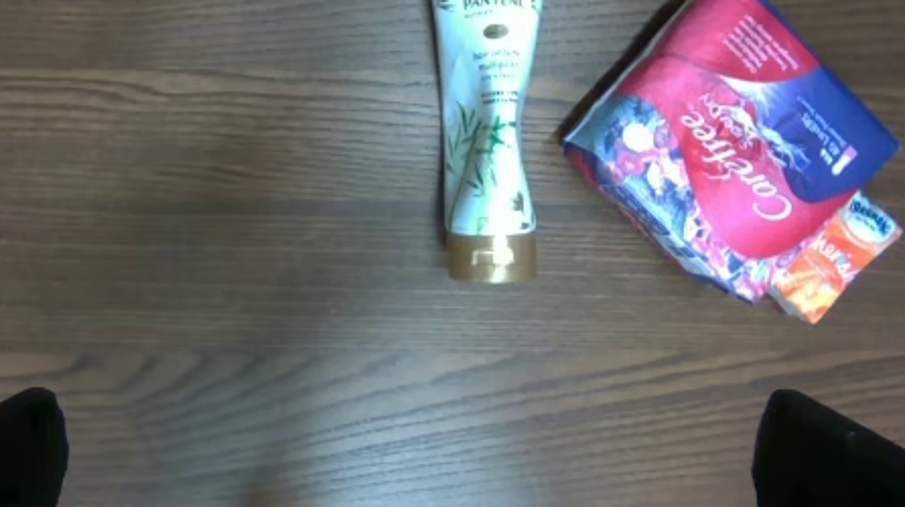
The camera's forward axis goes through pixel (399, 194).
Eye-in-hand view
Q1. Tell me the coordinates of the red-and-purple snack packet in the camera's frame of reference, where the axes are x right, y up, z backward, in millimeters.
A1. (165, 25, -324)

